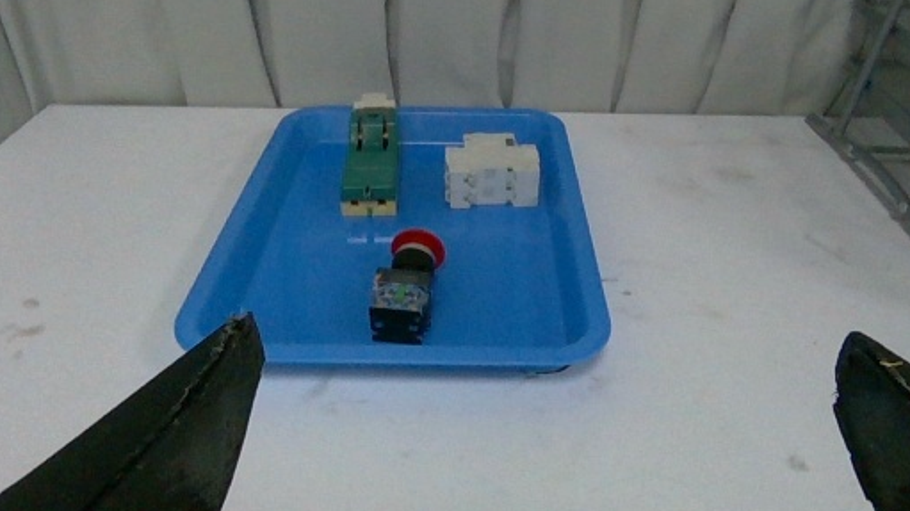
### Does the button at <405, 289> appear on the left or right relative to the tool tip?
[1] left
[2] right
1

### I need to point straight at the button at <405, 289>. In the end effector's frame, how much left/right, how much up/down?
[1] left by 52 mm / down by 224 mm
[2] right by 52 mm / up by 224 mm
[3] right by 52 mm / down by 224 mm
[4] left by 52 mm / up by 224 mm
1

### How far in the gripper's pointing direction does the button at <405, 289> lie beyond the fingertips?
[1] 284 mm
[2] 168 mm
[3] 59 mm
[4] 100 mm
1

